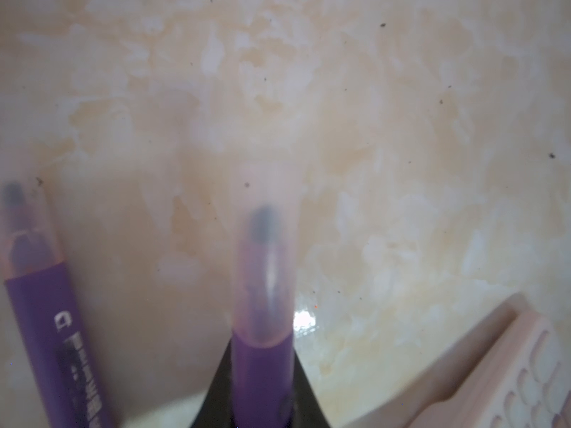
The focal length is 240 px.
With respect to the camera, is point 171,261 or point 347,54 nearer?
point 171,261

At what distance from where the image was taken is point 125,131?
0.082 m

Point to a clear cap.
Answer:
[264,282]

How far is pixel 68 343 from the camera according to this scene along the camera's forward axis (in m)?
0.071

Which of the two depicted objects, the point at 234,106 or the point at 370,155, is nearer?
the point at 234,106

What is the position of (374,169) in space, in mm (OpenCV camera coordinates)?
(41, -20, 120)

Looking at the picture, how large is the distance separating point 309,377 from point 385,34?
154 mm

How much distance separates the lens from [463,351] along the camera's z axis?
0.147 m

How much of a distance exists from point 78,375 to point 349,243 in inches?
4.50

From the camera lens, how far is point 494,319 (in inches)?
6.06

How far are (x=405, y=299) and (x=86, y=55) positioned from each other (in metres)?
0.169

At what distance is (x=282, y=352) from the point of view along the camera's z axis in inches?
3.42

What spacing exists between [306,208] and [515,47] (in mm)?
147

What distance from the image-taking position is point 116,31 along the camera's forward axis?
79 millimetres

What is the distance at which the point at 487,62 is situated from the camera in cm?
14.1

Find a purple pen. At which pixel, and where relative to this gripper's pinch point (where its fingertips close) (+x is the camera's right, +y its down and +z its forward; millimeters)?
[263, 366], offset (4, -4, -16)

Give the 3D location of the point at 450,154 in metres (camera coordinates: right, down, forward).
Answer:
(0.084, -0.029, 0.136)

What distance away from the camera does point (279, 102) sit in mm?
102

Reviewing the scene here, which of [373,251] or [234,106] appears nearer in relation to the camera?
[234,106]

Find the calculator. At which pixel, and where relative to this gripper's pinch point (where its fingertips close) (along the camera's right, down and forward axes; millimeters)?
[518,370], offset (129, 24, 43)
